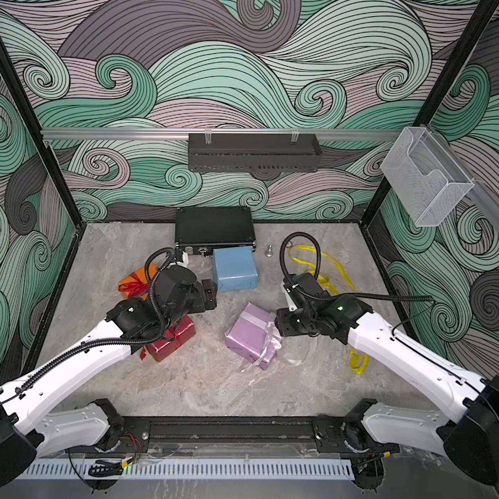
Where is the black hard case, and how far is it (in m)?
(199, 229), 1.162 m
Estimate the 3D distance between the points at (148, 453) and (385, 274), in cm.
98.8
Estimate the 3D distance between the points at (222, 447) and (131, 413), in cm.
24.6
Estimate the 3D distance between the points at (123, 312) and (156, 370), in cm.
41.4
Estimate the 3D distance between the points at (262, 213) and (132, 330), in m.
0.878
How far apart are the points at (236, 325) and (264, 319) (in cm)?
8.4
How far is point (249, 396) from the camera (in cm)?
81.5
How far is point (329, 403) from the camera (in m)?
0.804
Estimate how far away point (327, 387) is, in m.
0.829
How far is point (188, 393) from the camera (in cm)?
82.2
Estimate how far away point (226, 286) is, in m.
0.985
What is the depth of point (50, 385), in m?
0.427
